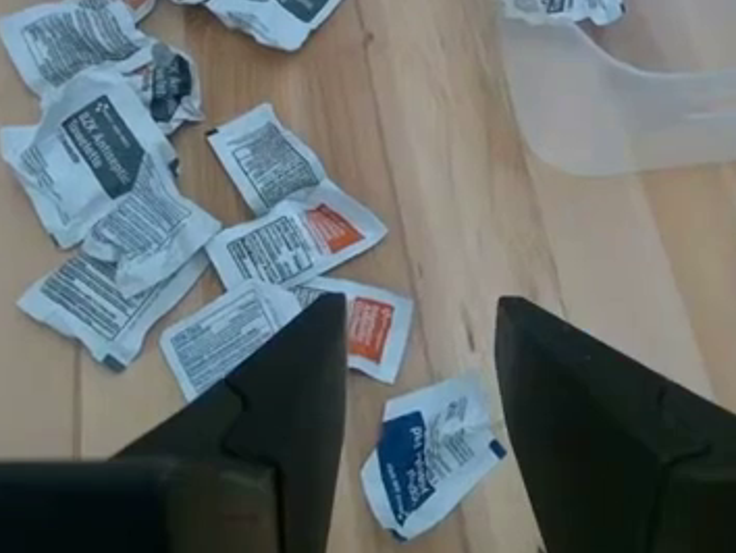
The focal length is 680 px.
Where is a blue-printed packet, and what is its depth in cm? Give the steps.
Position in the image: (431, 452)
Edges: (362, 483), (495, 435)
Size in the image = √((495 − 362)² + (483 − 435)²) = 141 px
Physical size ≈ 4.7 cm
Depth = focal length × physical size / size in the image = 680 × 4.7 / 141 = 22.7 cm
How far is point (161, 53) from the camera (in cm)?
26.4
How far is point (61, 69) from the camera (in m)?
0.274
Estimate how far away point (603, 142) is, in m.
0.274
